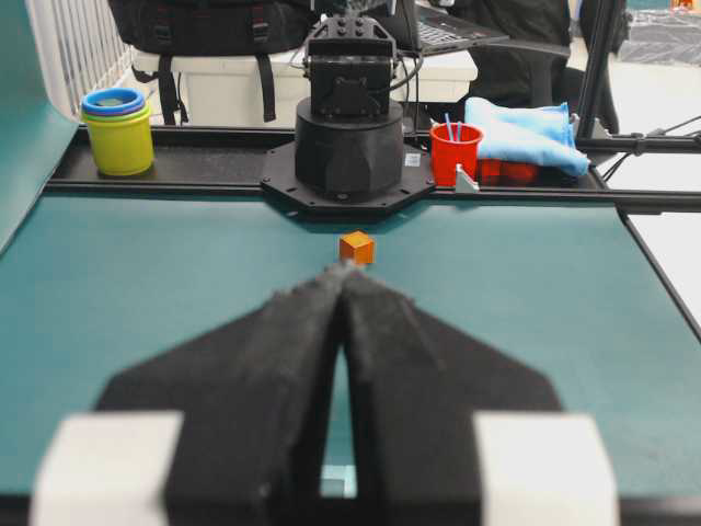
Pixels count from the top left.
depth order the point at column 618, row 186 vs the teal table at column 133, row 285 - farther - The point at column 618, row 186
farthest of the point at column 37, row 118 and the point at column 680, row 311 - The point at column 37, row 118
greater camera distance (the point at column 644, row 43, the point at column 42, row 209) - The point at column 644, row 43
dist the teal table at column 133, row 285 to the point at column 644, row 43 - 363.0 centimeters
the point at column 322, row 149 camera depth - 77.0 centimeters
